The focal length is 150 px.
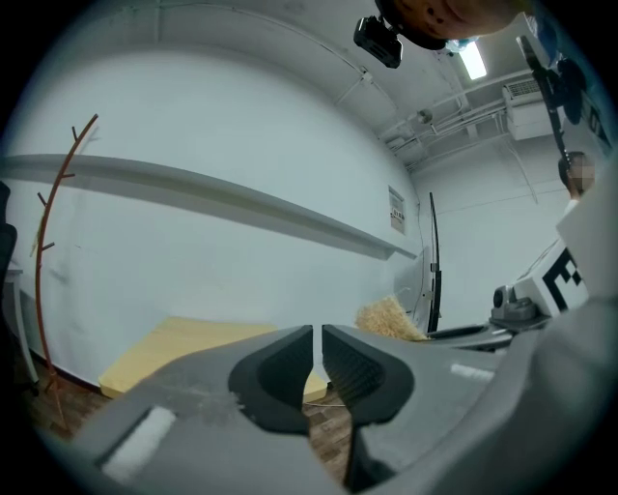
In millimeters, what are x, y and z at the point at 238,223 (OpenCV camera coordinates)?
(-421, -154, 796)

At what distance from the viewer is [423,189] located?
1.838 meters

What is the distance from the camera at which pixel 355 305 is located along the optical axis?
122.9cm

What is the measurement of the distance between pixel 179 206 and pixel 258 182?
0.466 metres

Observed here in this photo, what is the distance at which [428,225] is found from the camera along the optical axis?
68.28 inches

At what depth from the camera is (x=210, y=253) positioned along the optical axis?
2.296ft

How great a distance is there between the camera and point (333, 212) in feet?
3.257

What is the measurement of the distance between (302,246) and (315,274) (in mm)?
223

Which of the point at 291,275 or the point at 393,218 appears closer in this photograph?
the point at 291,275

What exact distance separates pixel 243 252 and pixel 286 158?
646 mm

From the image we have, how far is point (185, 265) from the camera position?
0.626 metres

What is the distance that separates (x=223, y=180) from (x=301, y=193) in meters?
0.451

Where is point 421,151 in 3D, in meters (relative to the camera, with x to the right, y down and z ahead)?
(1.650, -1.477, 1.619)

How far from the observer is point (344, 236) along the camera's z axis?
122.9cm

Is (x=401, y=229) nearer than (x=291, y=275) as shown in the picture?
No

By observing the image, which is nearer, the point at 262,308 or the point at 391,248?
the point at 262,308

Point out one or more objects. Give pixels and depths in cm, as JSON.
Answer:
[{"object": "white wall", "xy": [212, 127], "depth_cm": 59.3}]

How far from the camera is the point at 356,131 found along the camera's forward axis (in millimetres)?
1326
